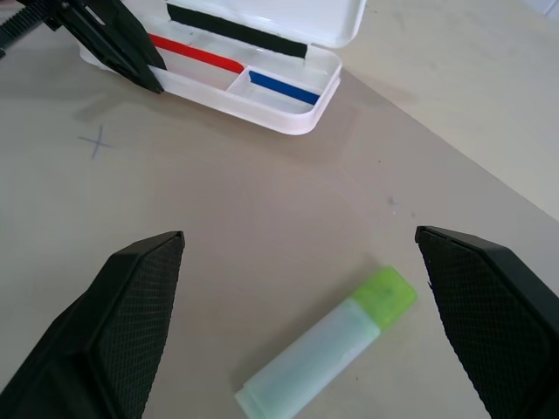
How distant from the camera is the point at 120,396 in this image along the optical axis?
62 millimetres

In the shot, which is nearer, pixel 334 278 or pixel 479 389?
pixel 479 389

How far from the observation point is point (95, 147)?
235 millimetres

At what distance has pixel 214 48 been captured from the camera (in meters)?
0.297

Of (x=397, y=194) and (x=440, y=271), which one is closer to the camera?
(x=440, y=271)

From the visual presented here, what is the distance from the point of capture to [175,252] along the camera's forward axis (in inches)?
3.85

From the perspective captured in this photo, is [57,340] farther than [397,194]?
No

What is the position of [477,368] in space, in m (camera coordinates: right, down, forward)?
(0.043, 0.034, 0.073)

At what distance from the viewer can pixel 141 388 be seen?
0.071m

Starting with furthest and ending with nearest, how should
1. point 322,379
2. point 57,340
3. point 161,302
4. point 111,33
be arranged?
point 111,33, point 322,379, point 161,302, point 57,340

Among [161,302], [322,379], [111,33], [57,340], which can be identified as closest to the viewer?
[57,340]

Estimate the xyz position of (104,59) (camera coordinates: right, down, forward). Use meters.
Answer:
(-0.128, -0.113, 0.256)

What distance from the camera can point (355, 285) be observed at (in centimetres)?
20.8

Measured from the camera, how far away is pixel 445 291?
87mm

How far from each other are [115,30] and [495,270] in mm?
272

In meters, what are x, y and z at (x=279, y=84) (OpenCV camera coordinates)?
(0.003, -0.101, 0.277)

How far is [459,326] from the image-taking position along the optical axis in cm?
8.0

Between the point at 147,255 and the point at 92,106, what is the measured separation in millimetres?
225

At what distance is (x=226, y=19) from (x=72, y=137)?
0.162 meters

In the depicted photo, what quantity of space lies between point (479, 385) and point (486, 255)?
0.091 feet

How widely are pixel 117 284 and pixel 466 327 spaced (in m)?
0.076

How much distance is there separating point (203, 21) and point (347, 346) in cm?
28.5

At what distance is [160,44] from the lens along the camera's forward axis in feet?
0.955
